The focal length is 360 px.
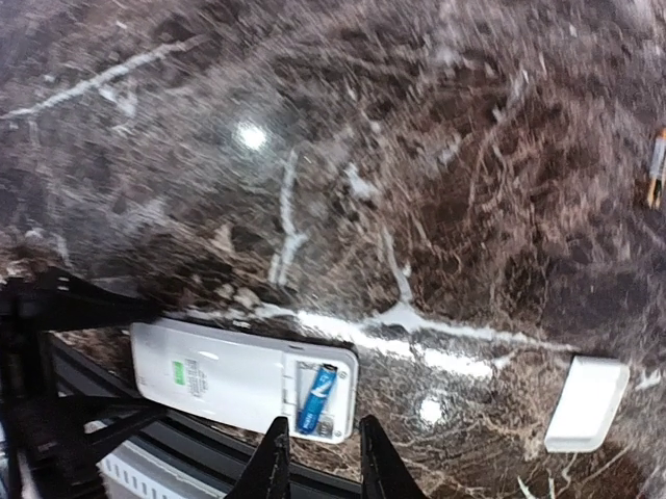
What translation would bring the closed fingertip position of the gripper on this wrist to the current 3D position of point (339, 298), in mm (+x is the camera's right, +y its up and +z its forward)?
(8, 27, 85)

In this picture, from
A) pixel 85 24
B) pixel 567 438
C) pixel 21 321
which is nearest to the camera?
pixel 21 321

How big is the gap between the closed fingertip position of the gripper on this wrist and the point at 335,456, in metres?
0.119

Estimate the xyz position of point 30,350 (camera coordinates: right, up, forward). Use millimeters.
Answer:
(-143, -49, 129)

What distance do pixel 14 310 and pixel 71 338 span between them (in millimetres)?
139

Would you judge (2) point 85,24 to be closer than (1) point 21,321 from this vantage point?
No

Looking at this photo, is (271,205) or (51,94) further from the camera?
(51,94)

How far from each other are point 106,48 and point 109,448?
27.4 cm

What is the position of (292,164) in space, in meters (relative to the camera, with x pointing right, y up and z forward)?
(-0.015, 0.043, 0.178)

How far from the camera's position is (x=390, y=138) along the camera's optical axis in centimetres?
16.5

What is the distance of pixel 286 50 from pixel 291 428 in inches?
8.10

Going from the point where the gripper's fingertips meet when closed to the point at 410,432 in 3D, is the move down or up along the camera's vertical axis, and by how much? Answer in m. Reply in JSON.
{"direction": "down", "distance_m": 0.050}

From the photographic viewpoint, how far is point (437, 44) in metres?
0.153

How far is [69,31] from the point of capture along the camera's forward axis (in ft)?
0.701

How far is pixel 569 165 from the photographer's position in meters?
0.144

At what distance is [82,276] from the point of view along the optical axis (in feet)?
0.739

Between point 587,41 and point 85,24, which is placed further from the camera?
point 85,24

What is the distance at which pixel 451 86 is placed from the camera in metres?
0.154

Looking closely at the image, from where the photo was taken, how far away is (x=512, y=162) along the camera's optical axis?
151 mm

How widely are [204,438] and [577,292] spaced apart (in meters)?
0.246

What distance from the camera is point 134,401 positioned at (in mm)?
203

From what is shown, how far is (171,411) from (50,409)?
0.093m

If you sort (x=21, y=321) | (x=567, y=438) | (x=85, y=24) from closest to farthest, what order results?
(x=21, y=321) → (x=567, y=438) → (x=85, y=24)

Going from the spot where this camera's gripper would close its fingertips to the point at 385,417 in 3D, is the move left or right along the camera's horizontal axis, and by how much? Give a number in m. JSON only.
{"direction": "right", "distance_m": 0.034}

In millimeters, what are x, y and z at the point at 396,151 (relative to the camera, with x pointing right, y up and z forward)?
(35, 48, 165)

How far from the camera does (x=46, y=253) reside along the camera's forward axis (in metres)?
0.236

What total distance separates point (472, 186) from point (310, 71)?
101mm
